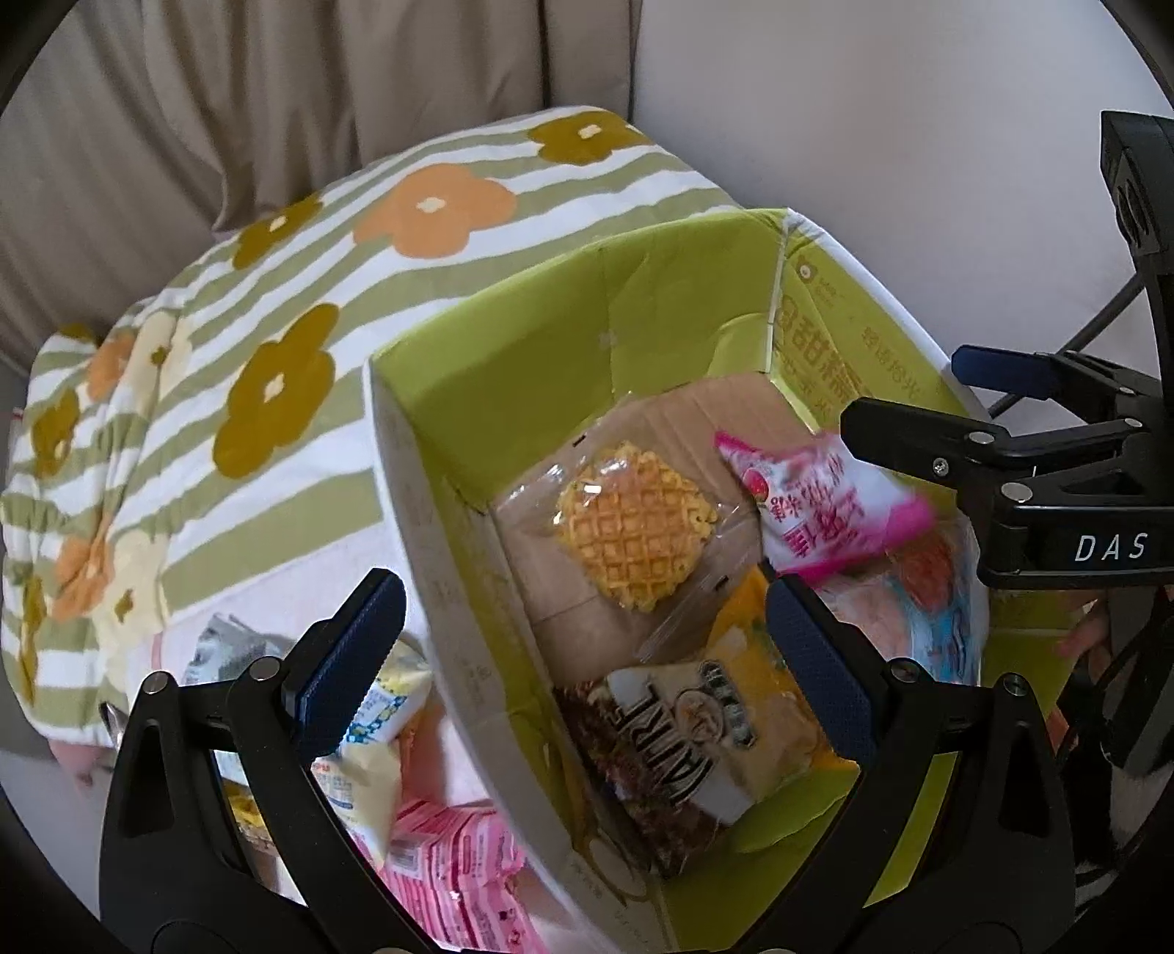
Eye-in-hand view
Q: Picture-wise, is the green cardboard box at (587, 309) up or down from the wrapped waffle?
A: up
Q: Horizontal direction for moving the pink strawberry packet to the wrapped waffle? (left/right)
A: left
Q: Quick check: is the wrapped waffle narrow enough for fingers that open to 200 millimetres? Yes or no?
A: yes
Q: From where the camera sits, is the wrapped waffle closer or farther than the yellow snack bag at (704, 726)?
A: farther
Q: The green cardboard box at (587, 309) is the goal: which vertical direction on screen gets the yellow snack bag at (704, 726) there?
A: up
